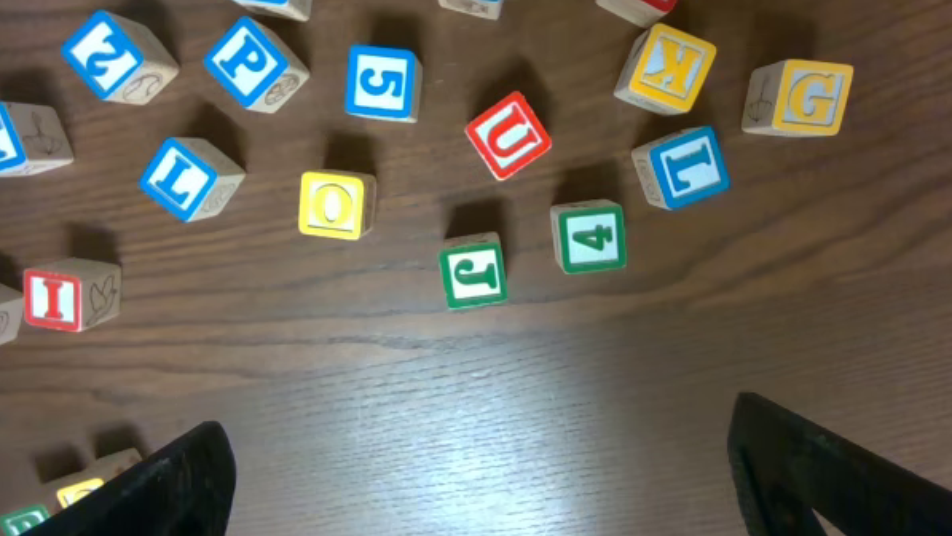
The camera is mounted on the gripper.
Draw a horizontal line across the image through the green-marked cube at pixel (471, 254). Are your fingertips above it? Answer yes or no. No.
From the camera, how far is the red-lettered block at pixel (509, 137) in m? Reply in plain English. 0.237m or so.
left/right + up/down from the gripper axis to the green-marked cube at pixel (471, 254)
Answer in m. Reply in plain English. The gripper should go 0.003m right and 0.029m down.
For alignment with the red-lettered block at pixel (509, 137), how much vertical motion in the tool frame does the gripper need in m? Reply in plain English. 0.024m up.
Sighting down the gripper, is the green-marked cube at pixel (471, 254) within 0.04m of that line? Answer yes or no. Yes
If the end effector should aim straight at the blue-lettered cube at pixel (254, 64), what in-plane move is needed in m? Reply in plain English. Move the gripper 0.096m left and 0.056m up.
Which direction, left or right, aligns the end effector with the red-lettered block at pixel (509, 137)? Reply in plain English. Pretty sure it's right.
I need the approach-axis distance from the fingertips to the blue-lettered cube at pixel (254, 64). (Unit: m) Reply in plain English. 0.178m more.
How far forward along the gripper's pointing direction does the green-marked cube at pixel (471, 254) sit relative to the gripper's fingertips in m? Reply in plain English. 0.155m in the pointing direction.
